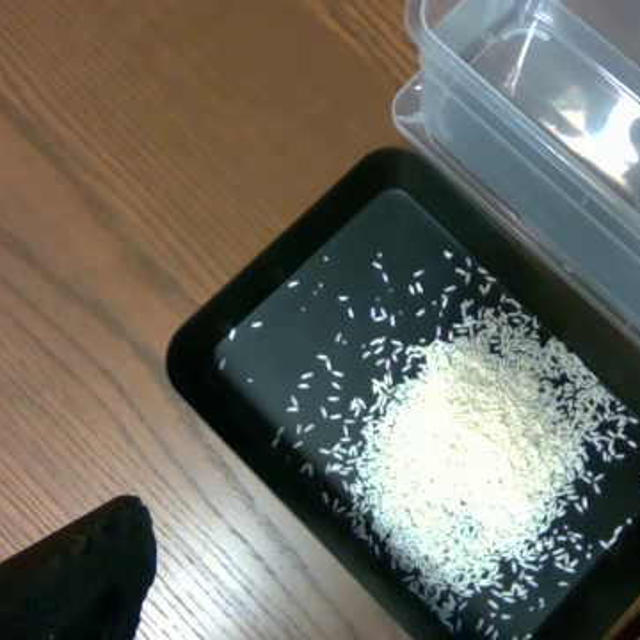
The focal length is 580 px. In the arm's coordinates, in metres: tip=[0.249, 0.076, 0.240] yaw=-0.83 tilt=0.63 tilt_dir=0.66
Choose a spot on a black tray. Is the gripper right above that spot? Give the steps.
Black tray: at (390, 219)
Spot straight below the gripper: (372, 449)
Offset right in the image ≈ 0.008 m
Offset up in the image ≈ 0.139 m
Image right, in the arm's axes = (cos(yaw), sin(yaw)) = (cos(-0.83), sin(-0.83)) = (0.675, -0.738)
Image up, in the arm's axes = (-sin(yaw), cos(yaw)) = (0.738, 0.675)
Move = offset right × image right + offset up × image up = 0.008 × (0.675, -0.738) + 0.139 × (0.738, 0.675) = (0.108, 0.088) m
Target = tip + move = (0.249, 0.076) + (0.108, 0.088) = (0.357, 0.164) m
Length of the move = √(0.108² + 0.088²) = 0.139 m
Lined up (within 0.02 m)? 0.139 ≥ 0.02, so no
